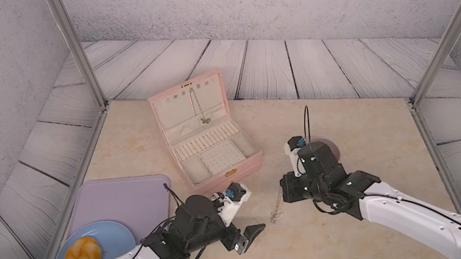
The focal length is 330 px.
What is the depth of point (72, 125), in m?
1.074
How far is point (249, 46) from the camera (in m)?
1.101
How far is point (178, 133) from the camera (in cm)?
101.3
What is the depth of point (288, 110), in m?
1.217
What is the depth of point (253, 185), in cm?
100.1
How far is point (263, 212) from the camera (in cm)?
94.7
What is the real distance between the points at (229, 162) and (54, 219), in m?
0.540
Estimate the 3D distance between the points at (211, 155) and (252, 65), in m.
0.360
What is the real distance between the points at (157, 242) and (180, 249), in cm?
4.8
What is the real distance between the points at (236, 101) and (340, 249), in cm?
63.5
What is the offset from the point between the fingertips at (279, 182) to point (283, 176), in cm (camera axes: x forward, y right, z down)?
-10.3, -0.2, -3.1
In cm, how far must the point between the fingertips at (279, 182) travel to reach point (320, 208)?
14.7
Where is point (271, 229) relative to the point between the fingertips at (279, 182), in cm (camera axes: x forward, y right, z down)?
5.6, -1.5, 13.8
